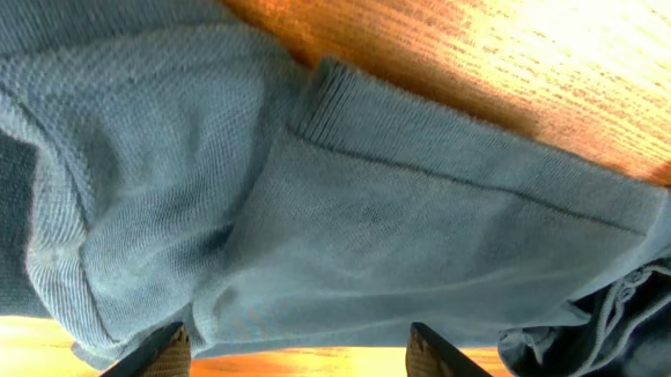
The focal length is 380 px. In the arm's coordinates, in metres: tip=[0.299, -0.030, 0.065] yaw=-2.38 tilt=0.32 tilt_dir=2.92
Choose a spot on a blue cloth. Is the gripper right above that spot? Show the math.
Blue cloth: at (266, 201)
Spot straight below the gripper: (272, 196)
Error right in the picture ~ -0.002 m
Error up in the picture ~ -0.002 m
Picture right, in the arm's axes = (cos(yaw), sin(yaw)) = (cos(-2.38), sin(-2.38)) = (-0.724, -0.690)
Picture up, in the arm's axes = (-sin(yaw), cos(yaw)) = (0.690, -0.724)
Move = error right * picture right + error up * picture up = -0.002 * (-0.724, -0.690) + (-0.002) * (0.690, -0.724) = (0.000, 0.003) m
Target = tip + move = (0.299, -0.030) + (0.000, 0.003) = (0.299, -0.027) m
Length of the move = sqrt(0.000**2 + 0.003**2) = 0.003 m
Lined up (within 0.02 m)? 0.003 < 0.02, so yes
